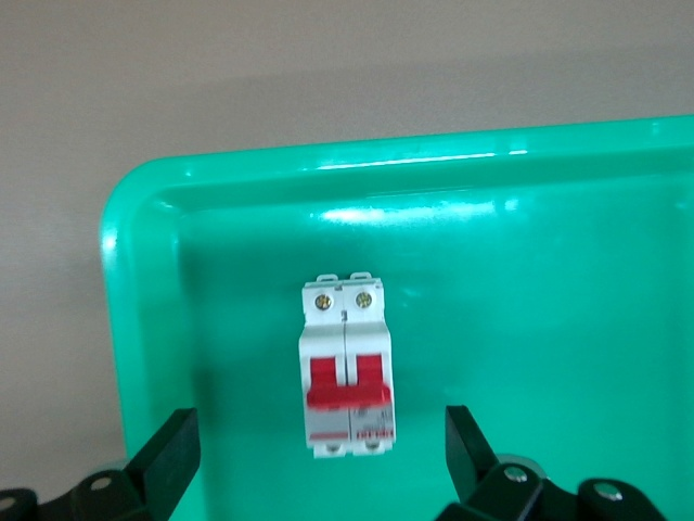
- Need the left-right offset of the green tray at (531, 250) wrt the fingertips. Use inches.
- Right by 4.3 in
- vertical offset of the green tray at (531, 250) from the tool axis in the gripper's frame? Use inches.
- Up by 2.3 in
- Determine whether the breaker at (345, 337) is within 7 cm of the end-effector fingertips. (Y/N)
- Y
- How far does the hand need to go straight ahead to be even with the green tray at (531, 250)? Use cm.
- About 6.4 cm
